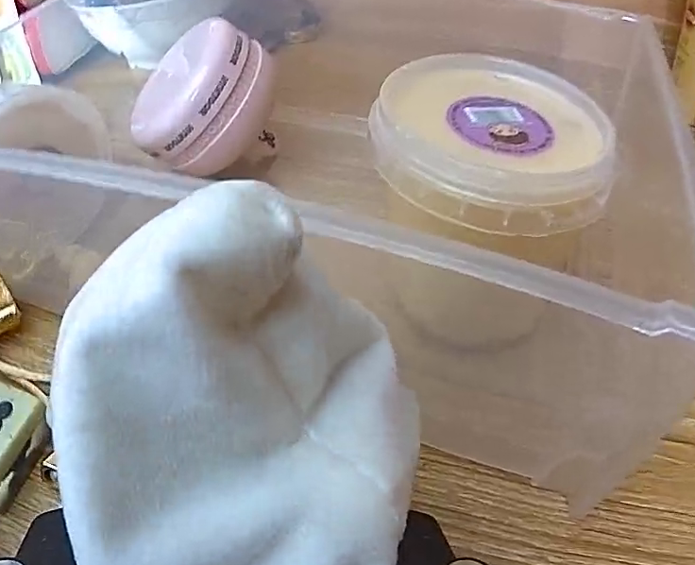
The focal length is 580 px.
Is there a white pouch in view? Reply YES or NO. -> YES
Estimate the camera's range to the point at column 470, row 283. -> 102 mm
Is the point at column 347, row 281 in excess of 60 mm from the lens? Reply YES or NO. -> YES
